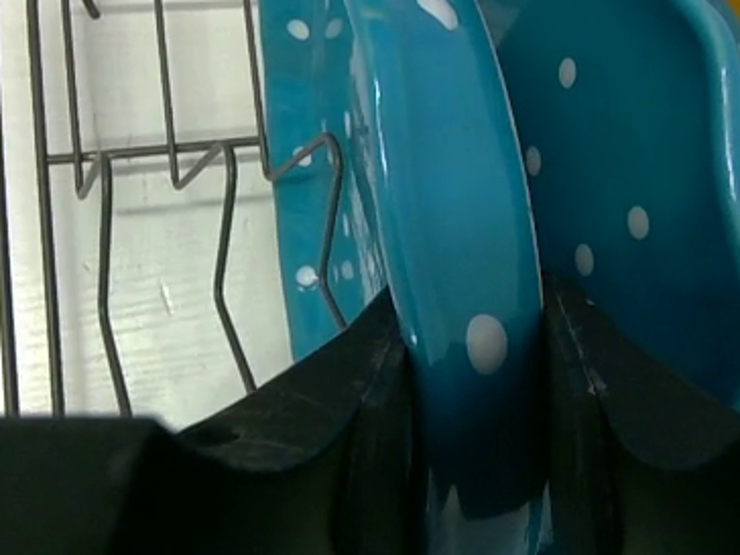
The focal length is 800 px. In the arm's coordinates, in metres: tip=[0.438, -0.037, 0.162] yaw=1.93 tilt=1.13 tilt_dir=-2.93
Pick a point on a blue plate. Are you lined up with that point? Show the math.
Blue plate: pixel (375, 41)
Where the gripper would land if lowered vertically: (483, 287)
Offset right in the image: about -0.027 m
Offset up in the image: about 0.030 m
Image right, in the arm's axes = (cos(yaw), sin(yaw)) = (cos(1.93), sin(1.93)) = (-0.352, 0.936)
Image up, in the arm's axes = (-sin(yaw), cos(yaw)) = (-0.936, -0.352)
Move = offset right * image right + offset up * image up = -0.027 * (-0.352, 0.936) + 0.030 * (-0.936, -0.352) = (-0.019, -0.036) m
Goal = tip + move = (0.438, -0.037) + (-0.019, -0.036) = (0.419, -0.073) m
Distance to move = sqrt((-0.019)^2 + (-0.036)^2) = 0.041 m
Lined up (within 0.02 m)? 0.041 >= 0.02, so no
